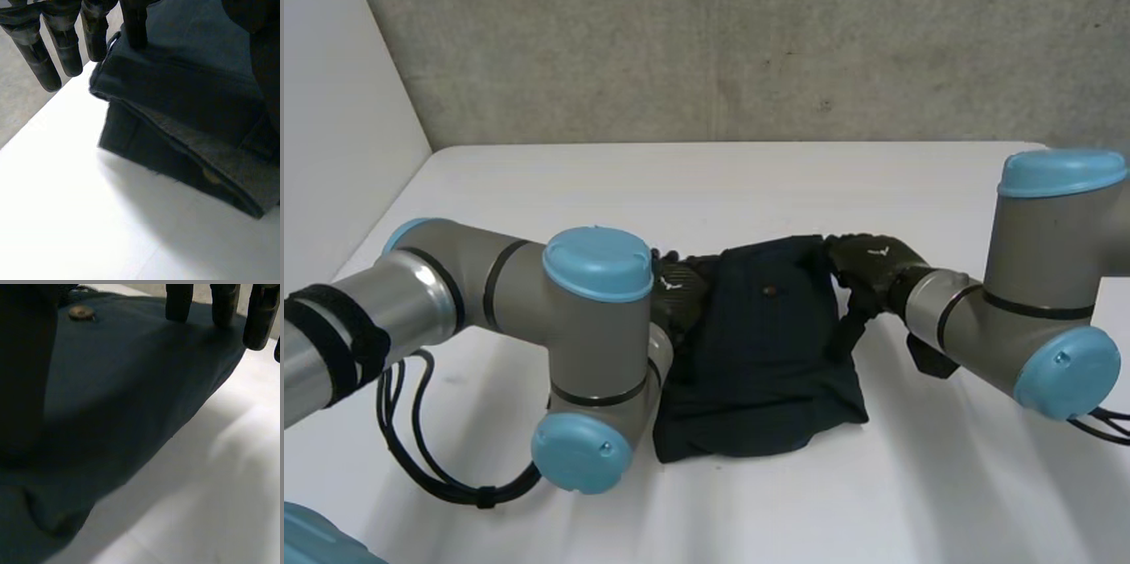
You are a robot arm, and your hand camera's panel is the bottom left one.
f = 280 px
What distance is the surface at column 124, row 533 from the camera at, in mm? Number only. 260
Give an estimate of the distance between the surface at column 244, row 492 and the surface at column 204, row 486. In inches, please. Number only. 1.7
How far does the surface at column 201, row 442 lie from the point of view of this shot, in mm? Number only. 338
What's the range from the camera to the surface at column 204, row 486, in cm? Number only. 29.5
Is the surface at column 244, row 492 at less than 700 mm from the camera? Yes
